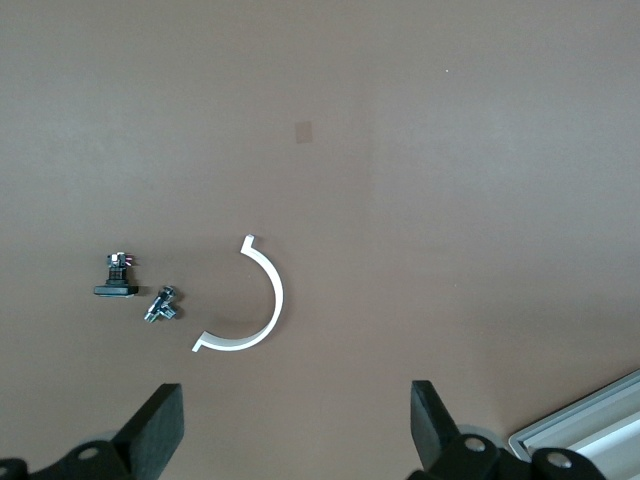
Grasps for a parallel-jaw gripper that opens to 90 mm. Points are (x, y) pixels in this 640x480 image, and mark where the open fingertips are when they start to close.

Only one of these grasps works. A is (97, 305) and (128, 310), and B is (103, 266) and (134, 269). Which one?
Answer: B

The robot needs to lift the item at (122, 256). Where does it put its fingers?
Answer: [[94, 283], [143, 288]]

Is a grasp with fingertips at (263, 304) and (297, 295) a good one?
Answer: Yes

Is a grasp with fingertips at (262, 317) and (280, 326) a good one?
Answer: Yes

